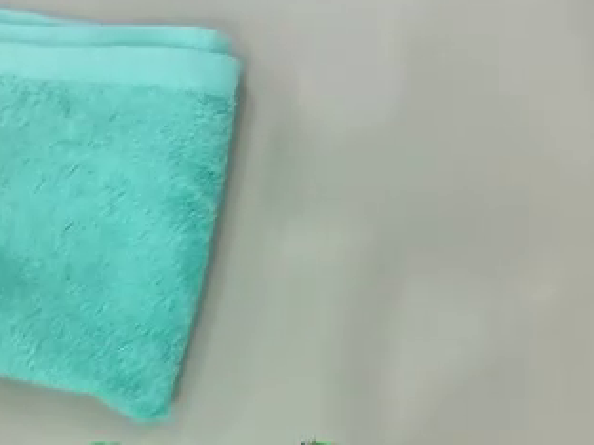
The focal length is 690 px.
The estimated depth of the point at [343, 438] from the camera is 12.1 inches.
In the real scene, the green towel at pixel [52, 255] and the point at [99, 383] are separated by 2.8 inches, point to point.
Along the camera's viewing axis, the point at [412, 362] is 12.1 inches out.
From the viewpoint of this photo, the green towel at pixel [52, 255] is 12.5 inches away.
